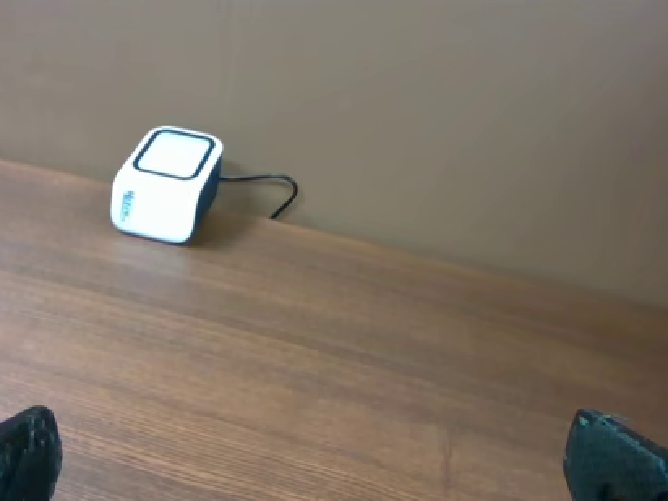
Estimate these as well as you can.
Q: Estimate the distance that separates point (x=4, y=412) and point (x=216, y=349). Answer in mm. Just the number.
A: 146
Q: farther from camera: point (x=216, y=349) or point (x=89, y=93)?
A: point (x=89, y=93)
Q: Checking: how far is point (x=200, y=85) from my camera right now? Answer in mm. Just the number.
A: 608
Q: For this image, determine the depth of point (x=253, y=12). Answer in mm. Just the number.
A: 567
Q: Does point (x=623, y=184) sit beyond the 250 millimetres mark from the camera? Yes or no?
A: Yes
Q: Point (x=406, y=404) is less than 900 millimetres from camera, true? Yes or no?
A: Yes
Q: Guess how far point (x=4, y=412) is from the lens. Answer in mm. Just the number.
A: 312
